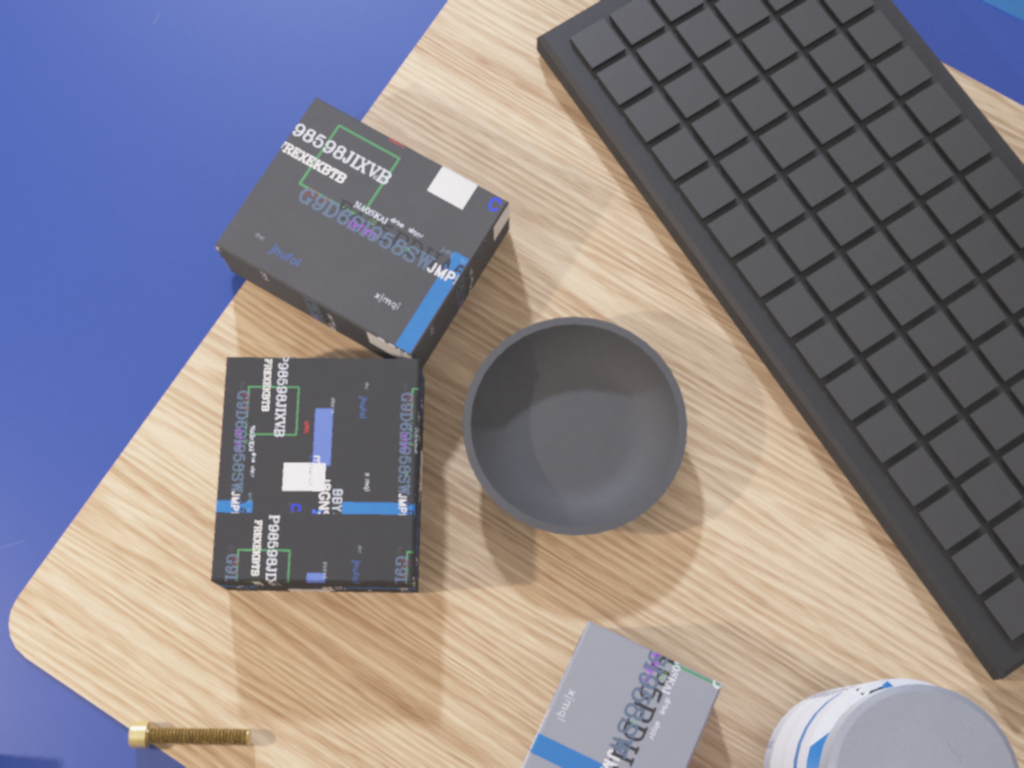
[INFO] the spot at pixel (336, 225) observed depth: 507 millimeters
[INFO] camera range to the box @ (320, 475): 480 millimeters
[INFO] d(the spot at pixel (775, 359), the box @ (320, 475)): 174 millimeters
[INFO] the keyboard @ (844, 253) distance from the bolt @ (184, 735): 302 millimeters
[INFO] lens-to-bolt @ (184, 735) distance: 480 millimeters
